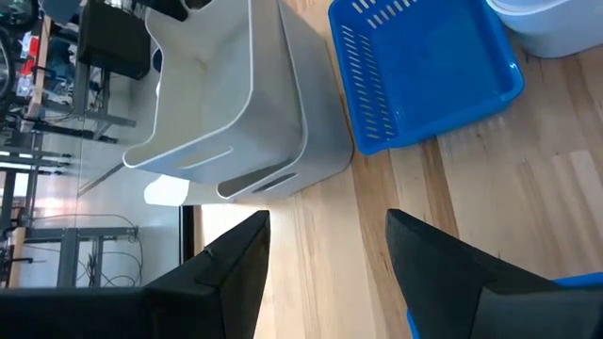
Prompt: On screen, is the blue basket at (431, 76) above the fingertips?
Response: yes

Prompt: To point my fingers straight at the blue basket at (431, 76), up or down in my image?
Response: up

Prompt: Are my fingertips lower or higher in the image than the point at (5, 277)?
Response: higher

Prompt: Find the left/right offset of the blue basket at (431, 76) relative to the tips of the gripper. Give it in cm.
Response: right 10.1 cm

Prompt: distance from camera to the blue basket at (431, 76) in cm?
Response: 26.4 cm

